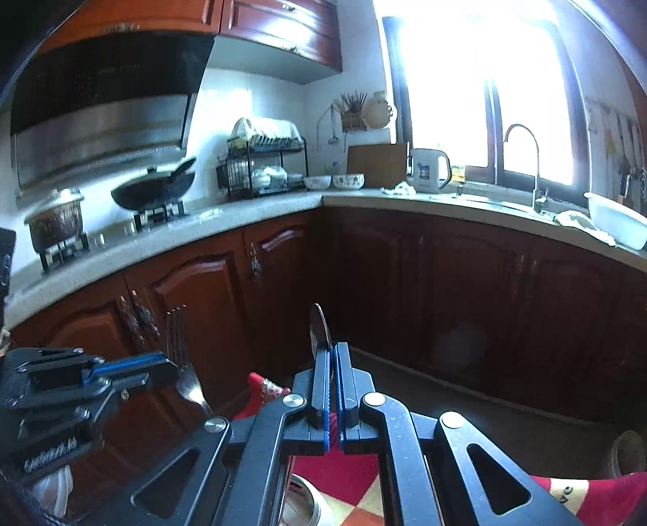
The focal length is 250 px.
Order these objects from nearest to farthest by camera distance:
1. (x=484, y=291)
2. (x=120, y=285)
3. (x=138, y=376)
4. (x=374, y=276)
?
(x=138, y=376), (x=120, y=285), (x=484, y=291), (x=374, y=276)

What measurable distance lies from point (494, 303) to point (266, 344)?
0.861m

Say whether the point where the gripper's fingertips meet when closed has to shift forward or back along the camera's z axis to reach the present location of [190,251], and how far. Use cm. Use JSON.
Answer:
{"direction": "forward", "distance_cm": 48.4}

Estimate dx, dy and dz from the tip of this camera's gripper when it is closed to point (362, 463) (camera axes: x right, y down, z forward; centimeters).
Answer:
(4.8, 19.7, 14.2)

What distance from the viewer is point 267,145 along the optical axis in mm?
1086

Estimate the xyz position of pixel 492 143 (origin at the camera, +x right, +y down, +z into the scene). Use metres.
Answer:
(0.865, -0.748, 0.920)

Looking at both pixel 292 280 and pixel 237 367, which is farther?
pixel 292 280

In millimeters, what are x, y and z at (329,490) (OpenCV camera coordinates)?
(5, 275, 256)

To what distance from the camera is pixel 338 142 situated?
1.394 metres

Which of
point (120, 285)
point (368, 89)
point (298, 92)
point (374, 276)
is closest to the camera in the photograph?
point (120, 285)

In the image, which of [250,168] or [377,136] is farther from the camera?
[377,136]

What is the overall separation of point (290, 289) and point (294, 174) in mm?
751

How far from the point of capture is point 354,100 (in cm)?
118.8

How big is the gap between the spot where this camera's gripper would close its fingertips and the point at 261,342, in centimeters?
85.6

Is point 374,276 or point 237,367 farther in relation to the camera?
point 374,276

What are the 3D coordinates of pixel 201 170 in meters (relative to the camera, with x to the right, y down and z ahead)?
(-0.615, -0.581, 1.030)

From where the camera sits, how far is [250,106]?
1119 mm

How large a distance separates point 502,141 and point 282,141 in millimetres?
1158

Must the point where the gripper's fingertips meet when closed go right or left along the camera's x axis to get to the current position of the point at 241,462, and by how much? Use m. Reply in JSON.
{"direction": "left", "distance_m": 0.024}

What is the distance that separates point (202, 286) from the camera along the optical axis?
66.9 cm

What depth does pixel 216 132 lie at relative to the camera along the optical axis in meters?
1.014

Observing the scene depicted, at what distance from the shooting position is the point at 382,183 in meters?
1.280

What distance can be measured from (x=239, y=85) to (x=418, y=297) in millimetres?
1448

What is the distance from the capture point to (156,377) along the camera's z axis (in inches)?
4.56

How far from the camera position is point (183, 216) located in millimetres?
690

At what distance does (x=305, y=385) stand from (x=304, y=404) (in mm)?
14

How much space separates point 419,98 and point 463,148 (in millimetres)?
400
